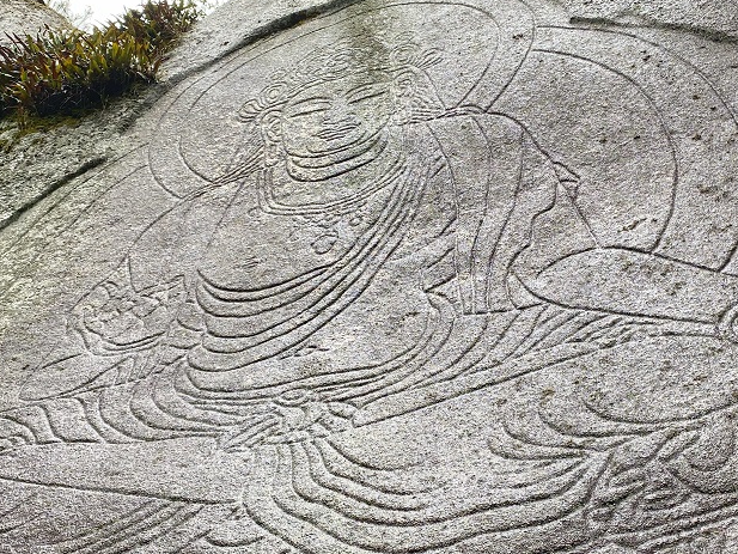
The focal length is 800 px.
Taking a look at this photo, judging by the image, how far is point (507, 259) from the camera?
315 centimetres

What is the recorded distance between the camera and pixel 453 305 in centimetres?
303

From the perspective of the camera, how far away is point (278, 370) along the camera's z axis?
307cm

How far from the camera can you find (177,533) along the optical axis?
97.9 inches

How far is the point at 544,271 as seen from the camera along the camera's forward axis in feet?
9.97

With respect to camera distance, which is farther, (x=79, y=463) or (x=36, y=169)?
(x=36, y=169)

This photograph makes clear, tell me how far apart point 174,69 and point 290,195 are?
196 cm

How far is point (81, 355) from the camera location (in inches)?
137

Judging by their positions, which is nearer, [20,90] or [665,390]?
[665,390]

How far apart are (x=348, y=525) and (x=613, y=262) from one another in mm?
1401

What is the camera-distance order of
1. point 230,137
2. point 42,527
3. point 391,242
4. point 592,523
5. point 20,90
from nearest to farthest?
point 592,523, point 42,527, point 391,242, point 230,137, point 20,90

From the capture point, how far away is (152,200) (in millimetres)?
4330

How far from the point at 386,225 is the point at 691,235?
1317mm

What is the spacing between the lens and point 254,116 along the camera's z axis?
4.70 m

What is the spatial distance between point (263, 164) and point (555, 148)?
1.57m

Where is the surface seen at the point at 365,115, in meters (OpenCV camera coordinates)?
(-0.01, -0.87, 4.32)

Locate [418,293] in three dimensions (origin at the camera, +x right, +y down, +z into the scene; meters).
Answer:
(0.20, 0.07, 3.16)

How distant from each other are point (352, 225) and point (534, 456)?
1629 mm

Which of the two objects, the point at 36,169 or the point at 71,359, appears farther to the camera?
the point at 36,169

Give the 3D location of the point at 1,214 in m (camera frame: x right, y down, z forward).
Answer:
(-2.01, -0.34, 4.62)

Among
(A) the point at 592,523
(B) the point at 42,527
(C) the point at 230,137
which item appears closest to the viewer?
(A) the point at 592,523

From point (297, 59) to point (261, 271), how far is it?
1927 millimetres

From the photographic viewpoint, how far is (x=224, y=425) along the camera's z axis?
9.48 feet
